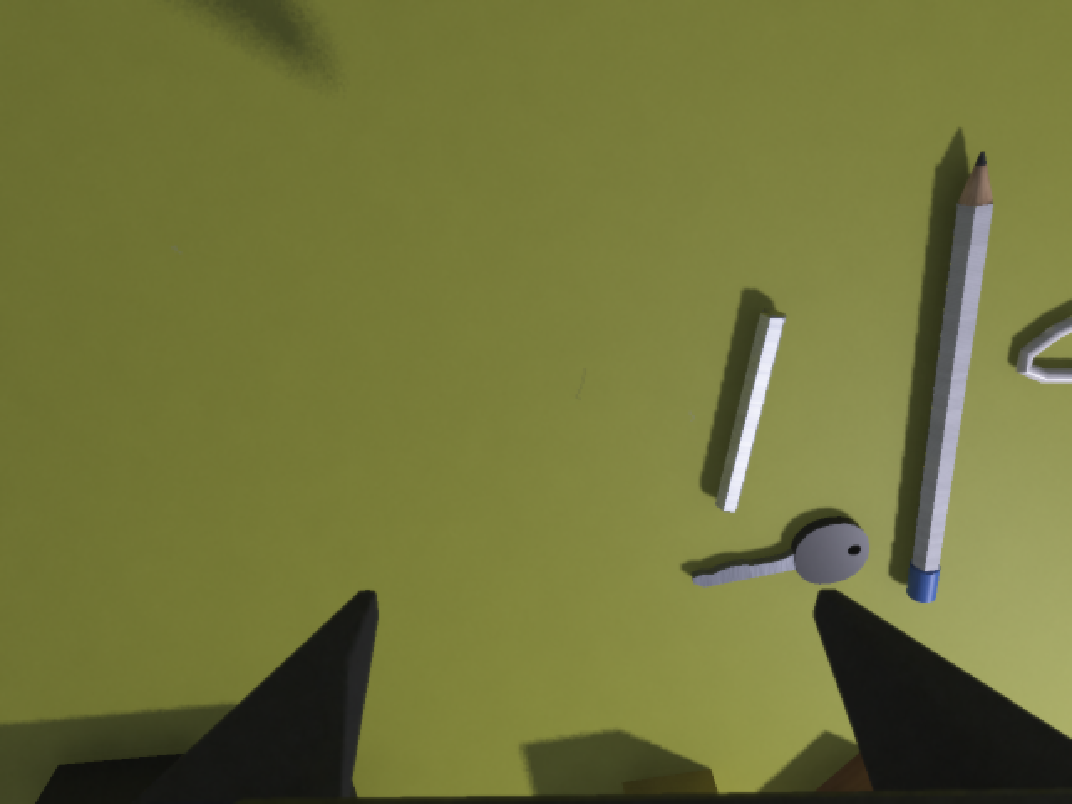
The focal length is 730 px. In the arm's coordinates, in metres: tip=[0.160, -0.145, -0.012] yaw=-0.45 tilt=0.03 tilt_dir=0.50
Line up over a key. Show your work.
Key: at (808, 555)
Spot straight below the gripper: (563, 403)
Offset right in the image ≈ 0.074 m
Offset up in the image ≈ -0.048 m
Image right, in the arm's axes = (cos(yaw), sin(yaw)) = (cos(-0.45), sin(-0.45)) = (0.900, -0.435)
Image up, in the arm's axes = (-sin(yaw), cos(yaw)) = (0.435, 0.900)
Move = offset right · image right + offset up · image up = 0.074 · (0.900, -0.435) + (-0.048) · (0.435, 0.900) = (0.046, -0.075) m
Goal = tip + move = (0.160, -0.145) + (0.046, -0.075) = (0.206, -0.220) m
Distance to move = √(0.046² + (-0.075)²) = 0.088 m
Lined up before the move (within 0.02 m)? 0.088 ≥ 0.02, so no
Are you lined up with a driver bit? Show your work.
Driver bit: at (751, 407)
Spot straight below the gripper: (563, 403)
Offset right in the image ≈ 0.048 m
Offset up in the image ≈ 0.002 m
Image right, in the arm's axes = (cos(yaw), sin(yaw)) = (cos(-0.45), sin(-0.45)) = (0.900, -0.435)
Image up, in the arm's axes = (-sin(yaw), cos(yaw)) = (0.435, 0.900)
Move = offset right · image right + offset up · image up = 0.048 · (0.900, -0.435) + 0.002 · (0.435, 0.900) = (0.044, -0.019) m
Goal = tip + move = (0.160, -0.145) + (0.044, -0.019) = (0.204, -0.164) m
Distance to move = √(0.044² + (-0.019)²) = 0.048 m
Lined up (within 0.02 m)? 0.048 ≥ 0.02, so no
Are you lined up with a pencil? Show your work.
Pencil: at (950, 379)
Spot straight below the gripper: (563, 403)
Offset right in the image ≈ 0.098 m
Offset up in the image ≈ 0.011 m
Image right, in the arm's axes = (cos(yaw), sin(yaw)) = (cos(-0.45), sin(-0.45)) = (0.900, -0.435)
Image up, in the arm's axes = (-sin(yaw), cos(yaw)) = (0.435, 0.900)
Move = offset right · image right + offset up · image up = 0.098 · (0.900, -0.435) + 0.011 · (0.435, 0.900) = (0.093, -0.033) m
Goal = tip + move = (0.160, -0.145) + (0.093, -0.033) = (0.253, -0.178) m
Distance to move = √(0.093² + (-0.033)²) = 0.099 m
Lined up (within 0.02 m)? 0.099 ≥ 0.02, so no
